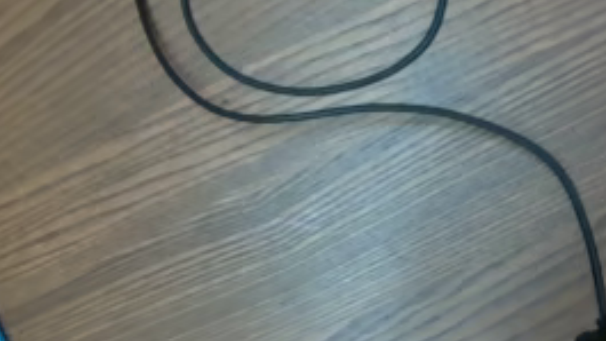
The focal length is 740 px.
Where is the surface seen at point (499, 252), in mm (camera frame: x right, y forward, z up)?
(108, 430, -44)

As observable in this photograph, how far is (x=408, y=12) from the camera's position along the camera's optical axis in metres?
0.44

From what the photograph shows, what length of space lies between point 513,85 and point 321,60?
11.1 centimetres

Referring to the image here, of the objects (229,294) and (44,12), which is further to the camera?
(44,12)

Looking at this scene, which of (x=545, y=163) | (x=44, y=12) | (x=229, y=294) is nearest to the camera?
(x=545, y=163)

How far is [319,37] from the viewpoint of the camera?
17.79 inches

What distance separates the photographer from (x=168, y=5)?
0.47 metres

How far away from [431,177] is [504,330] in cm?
9.1

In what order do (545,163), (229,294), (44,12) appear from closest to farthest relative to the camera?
(545,163)
(229,294)
(44,12)

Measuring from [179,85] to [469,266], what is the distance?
199 mm

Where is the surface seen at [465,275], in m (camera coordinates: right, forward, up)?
(0.089, 0.433, -0.058)

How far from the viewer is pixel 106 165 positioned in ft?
1.56

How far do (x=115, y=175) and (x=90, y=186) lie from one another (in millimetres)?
19

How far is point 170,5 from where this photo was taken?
0.47 metres

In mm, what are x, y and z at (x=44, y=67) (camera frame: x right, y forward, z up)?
(-176, 486, 70)

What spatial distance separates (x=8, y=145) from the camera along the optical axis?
48.9cm

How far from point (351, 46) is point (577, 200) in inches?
5.99

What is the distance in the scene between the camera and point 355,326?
1.454ft

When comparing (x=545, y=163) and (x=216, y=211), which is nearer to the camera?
(x=545, y=163)

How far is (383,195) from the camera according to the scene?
0.44 metres

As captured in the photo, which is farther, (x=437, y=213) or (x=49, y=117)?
(x=49, y=117)

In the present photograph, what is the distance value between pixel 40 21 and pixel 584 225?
1.188 feet

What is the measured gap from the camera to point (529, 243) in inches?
16.83
